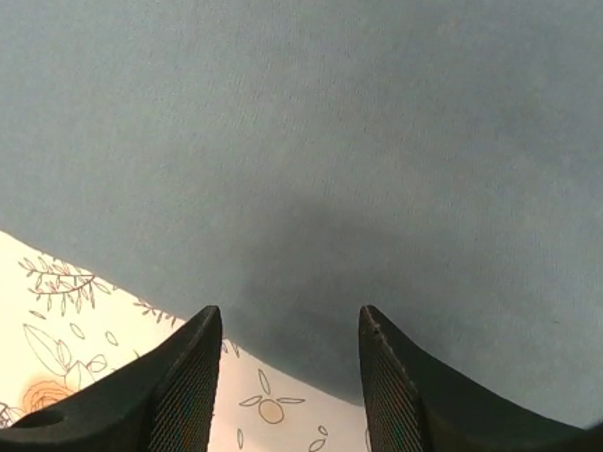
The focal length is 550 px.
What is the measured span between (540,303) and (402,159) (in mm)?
52

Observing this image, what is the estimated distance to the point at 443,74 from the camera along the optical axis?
13.7 centimetres

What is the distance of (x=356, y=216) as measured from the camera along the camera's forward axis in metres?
0.155

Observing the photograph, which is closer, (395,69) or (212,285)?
(395,69)

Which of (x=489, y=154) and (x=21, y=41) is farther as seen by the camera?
(x=21, y=41)

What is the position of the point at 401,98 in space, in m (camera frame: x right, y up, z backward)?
(0.026, 0.033, -0.142)

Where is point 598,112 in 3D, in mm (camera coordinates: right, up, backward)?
(69, 26, -128)

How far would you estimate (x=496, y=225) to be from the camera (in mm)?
143

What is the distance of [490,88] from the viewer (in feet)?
0.441

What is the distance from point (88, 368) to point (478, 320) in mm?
145

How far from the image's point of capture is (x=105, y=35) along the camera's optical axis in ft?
0.544

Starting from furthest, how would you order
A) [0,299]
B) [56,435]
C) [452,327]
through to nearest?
[0,299] > [452,327] > [56,435]

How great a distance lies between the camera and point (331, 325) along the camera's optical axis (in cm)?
16.6

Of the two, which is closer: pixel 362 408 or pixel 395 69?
pixel 395 69

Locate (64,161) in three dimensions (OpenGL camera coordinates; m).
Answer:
(-0.080, 0.022, -0.184)

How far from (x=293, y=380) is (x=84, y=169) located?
98mm

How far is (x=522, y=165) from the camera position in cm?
13.7

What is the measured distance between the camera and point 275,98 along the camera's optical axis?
153 millimetres

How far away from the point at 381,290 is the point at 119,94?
0.327 ft

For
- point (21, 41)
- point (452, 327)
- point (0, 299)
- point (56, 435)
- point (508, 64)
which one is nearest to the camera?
point (56, 435)

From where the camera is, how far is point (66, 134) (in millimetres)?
180

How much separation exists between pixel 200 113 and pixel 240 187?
0.025m
